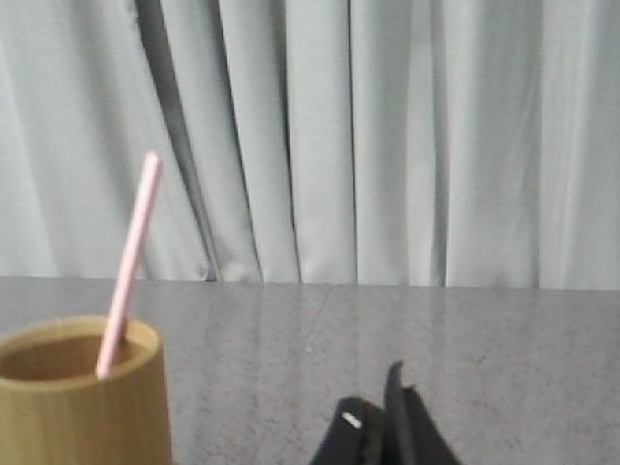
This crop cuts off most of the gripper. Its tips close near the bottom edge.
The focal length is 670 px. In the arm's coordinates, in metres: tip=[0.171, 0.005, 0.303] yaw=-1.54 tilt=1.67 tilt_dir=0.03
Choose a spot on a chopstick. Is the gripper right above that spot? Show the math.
Chopstick: at (127, 264)
Where the gripper would land: below the picture
Offset right in the picture ≈ -0.133 m
Offset up in the picture ≈ 0.238 m
Picture right, in the arm's axes = (cos(yaw), sin(yaw)) = (cos(-1.54), sin(-1.54)) = (0.031, -1.000)
Picture up, in the arm's axes = (-sin(yaw), cos(yaw)) = (1.000, 0.031)
Move = offset right * picture right + offset up * picture up = -0.133 * (0.031, -1.000) + 0.238 * (1.000, 0.031) = (0.234, 0.140) m
Goal = tip + move = (0.171, 0.005) + (0.234, 0.140) = (0.405, 0.145) m
Length of the move = sqrt(0.234^2 + 0.140^2) = 0.273 m
Lined up (within 0.02 m)? 0.273 >= 0.02, so no
